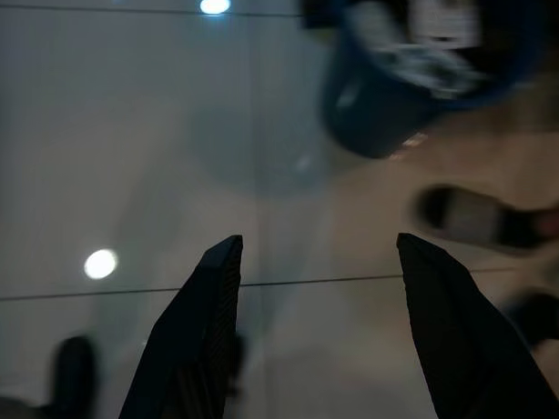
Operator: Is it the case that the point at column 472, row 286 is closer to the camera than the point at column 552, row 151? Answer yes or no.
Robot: yes
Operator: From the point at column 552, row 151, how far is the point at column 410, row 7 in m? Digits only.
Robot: 0.599
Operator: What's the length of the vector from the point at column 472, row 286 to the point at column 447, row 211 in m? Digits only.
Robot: 0.688
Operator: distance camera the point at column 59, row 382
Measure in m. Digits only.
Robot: 0.557
